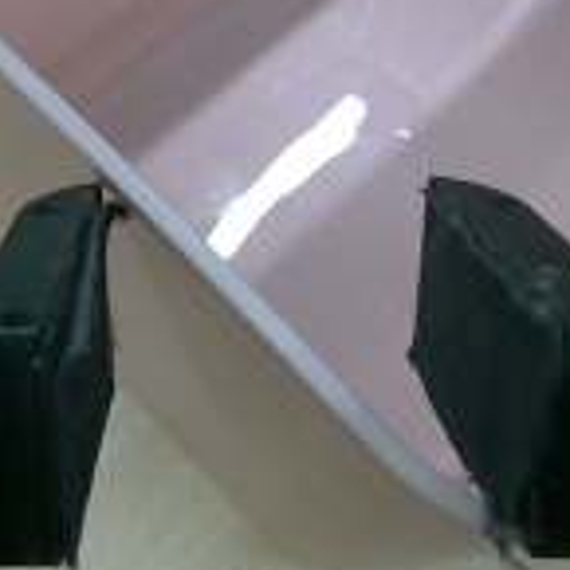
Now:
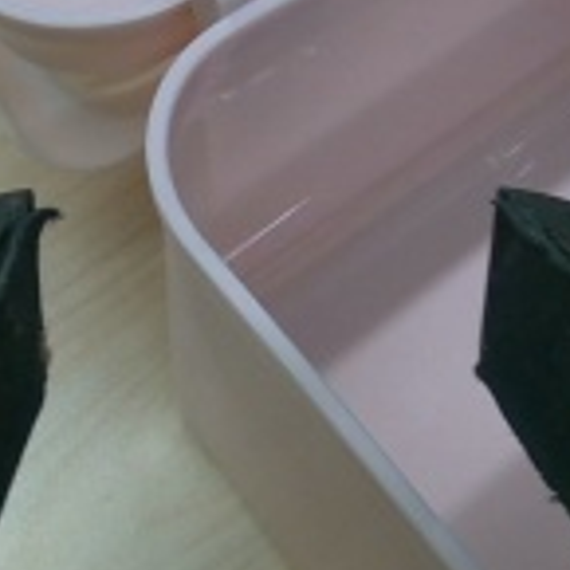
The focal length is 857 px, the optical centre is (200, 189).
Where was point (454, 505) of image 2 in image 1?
[252, 269]
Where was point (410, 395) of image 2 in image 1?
[209, 180]
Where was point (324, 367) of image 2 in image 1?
[124, 165]
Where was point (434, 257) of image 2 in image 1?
[229, 60]
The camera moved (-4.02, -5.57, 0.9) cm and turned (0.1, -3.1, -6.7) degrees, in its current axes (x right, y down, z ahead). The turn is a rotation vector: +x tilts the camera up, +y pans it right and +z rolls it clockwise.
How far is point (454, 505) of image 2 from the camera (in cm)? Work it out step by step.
In image 1: (252, 269)
Lens distortion: small
With the camera's turn undone = (252, 269) rotated by (-0.1, 3.1, 6.7) degrees = (289, 279)
Shift in y = 279 - 505 = -226 px
Pixels from centre = 279 - 189 = 90 px
Depth = (focal length × move down - pixels from centre × move ahead) / shift = (857 × (-5.57) - 90 × 0.9) / (-226) = (-4773.49 - 81) / (-226) = -4854.49 / (-226) = 21.5 cm
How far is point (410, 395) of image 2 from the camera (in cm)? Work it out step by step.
In image 1: (209, 180)
Lens distortion: small
With the camera's turn undone = (209, 180) rotated by (-0.1, 3.1, 6.7) degrees = (256, 185)
Shift in y = 185 - 395 = -210 px
Pixels from centre = 185 - 189 = -4 px
Depth = (focal length × move down - pixels from centre × move ahead) / shift = (857 × (-5.57) - (-4) × 0.9) / (-210) = (-4773.49 - (-3.6)) / (-210) = -4769.89 / (-210) = 22.7 cm
